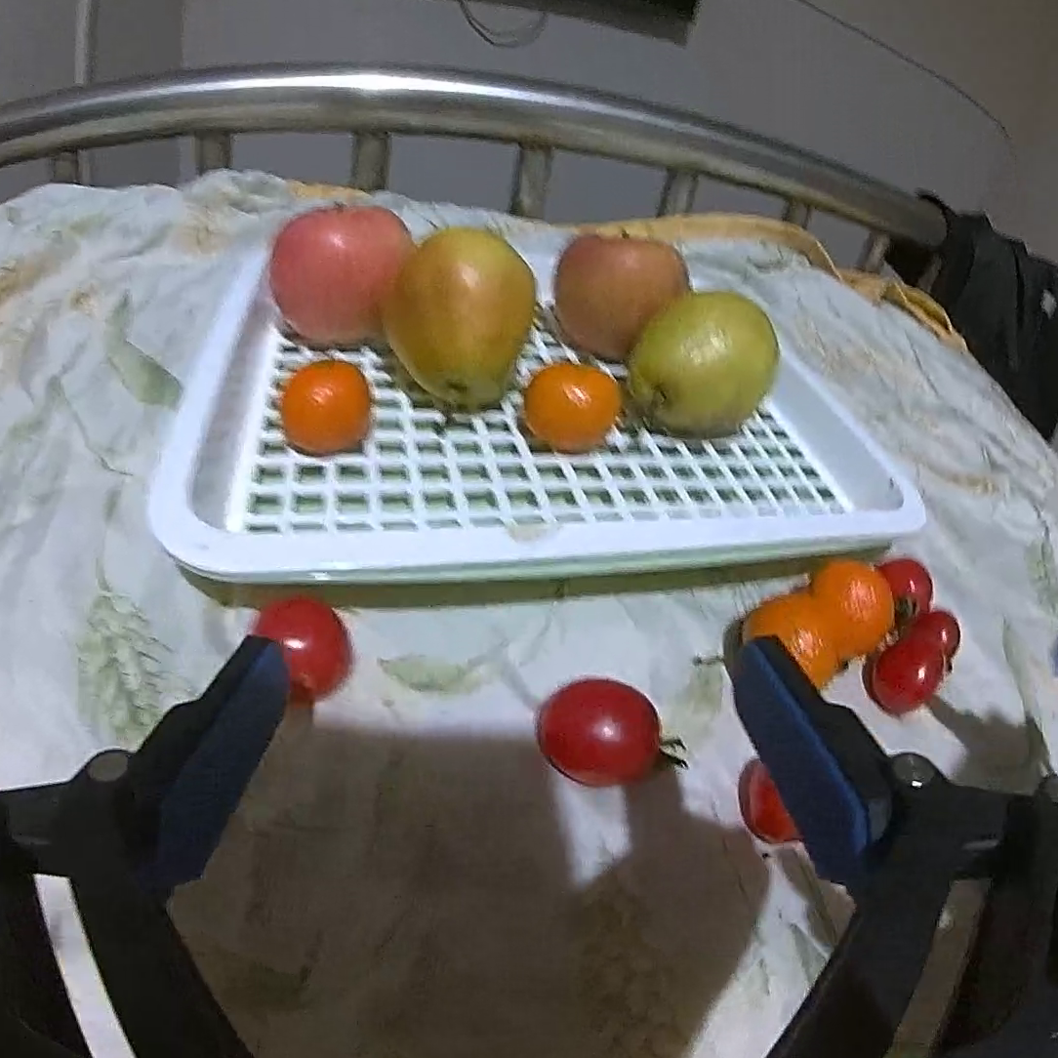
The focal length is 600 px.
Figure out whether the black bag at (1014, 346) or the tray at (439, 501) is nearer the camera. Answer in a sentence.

From the camera's viewpoint, the closer of the tray at (439, 501) and the black bag at (1014, 346) is the tray.

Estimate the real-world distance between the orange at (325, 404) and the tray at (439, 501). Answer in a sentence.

From the orange at (325, 404) to the tray at (439, 501) it is 56 mm.

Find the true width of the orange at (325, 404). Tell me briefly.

The width of the orange at (325, 404) is 35 mm.

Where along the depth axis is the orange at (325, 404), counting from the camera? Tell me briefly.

The depth of the orange at (325, 404) is 212 mm.

